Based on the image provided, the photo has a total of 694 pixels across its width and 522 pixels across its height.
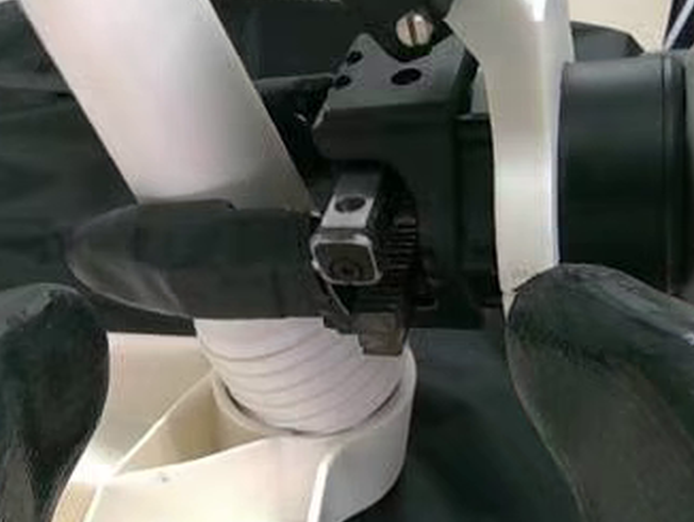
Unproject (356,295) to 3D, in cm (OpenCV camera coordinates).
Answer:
(0.1, 0.7, 17.6)

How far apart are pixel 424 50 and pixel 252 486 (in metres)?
0.135

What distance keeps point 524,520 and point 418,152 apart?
141 mm

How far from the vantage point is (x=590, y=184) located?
158 mm

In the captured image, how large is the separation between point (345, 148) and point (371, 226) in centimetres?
1.9

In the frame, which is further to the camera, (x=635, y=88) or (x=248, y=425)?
(x=248, y=425)

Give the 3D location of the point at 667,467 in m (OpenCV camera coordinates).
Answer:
(0.025, 0.016, 0.072)

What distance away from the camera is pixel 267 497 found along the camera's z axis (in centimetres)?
23.4

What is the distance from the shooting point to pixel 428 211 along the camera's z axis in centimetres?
16.8

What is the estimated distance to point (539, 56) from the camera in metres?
0.142

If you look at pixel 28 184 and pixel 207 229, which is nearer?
pixel 207 229

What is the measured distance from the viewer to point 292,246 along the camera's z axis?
6.99 inches

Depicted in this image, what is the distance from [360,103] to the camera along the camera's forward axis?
16.6cm

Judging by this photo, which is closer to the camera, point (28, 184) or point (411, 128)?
point (411, 128)

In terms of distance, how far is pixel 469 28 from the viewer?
0.466ft

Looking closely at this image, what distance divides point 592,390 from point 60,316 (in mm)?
54

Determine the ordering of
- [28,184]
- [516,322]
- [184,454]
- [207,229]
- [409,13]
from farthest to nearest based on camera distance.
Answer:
1. [28,184]
2. [184,454]
3. [207,229]
4. [409,13]
5. [516,322]

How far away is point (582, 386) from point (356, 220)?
0.258ft

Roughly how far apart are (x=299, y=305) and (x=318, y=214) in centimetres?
2.1

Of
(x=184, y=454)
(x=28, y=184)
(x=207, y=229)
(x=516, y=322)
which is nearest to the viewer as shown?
(x=516, y=322)

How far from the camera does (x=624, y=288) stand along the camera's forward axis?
0.295 ft

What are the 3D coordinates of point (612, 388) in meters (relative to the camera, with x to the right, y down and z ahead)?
(0.024, 0.012, 0.082)

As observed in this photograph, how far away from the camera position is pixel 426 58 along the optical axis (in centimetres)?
17.2
